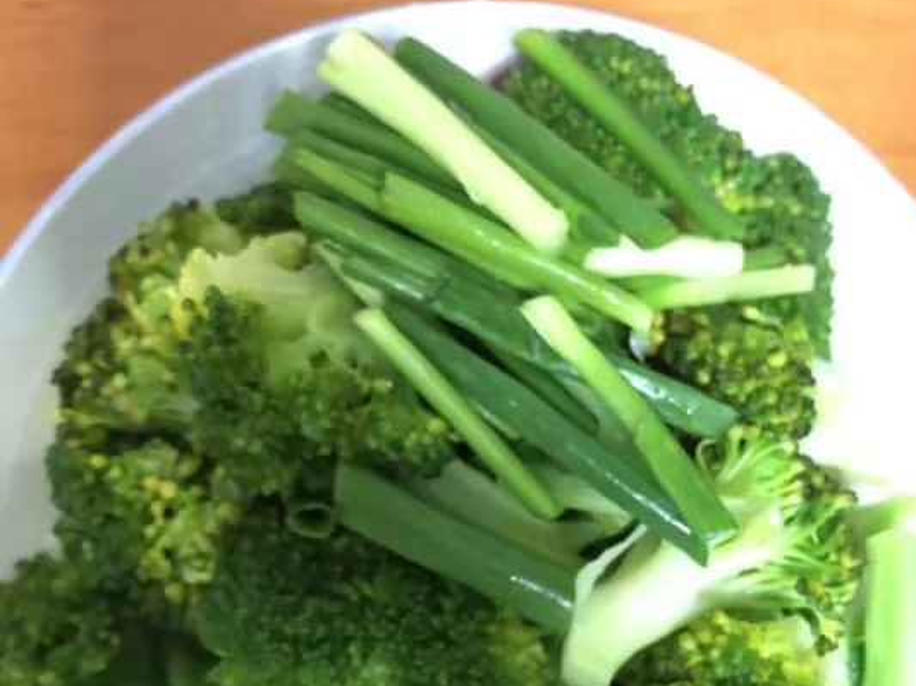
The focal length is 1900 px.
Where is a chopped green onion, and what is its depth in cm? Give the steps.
Position in the image: (554, 435)
Edge pixels: (389, 308), (705, 549)
Span in the image = √((705 - 389)² + (549 - 308)²) = 397 px
Physical span ≈ 6.6 cm
Depth = focal length × physical span / span in the image = 1900 × 6.6 / 397 = 31.6 cm
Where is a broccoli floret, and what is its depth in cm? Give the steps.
Position in the image: (241, 361)
Edge pixels: (103, 303), (451, 444)
Span in the image = √((451 - 103)² + (444 - 303)²) = 375 px
Physical span ≈ 6.3 cm
Depth = focal length × physical span / span in the image = 1900 × 6.3 / 375 = 31.9 cm
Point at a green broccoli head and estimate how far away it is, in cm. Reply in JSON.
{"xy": [363, 642], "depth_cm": 31.1}
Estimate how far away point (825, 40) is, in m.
0.383
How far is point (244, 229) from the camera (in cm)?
33.6
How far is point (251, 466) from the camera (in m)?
0.316
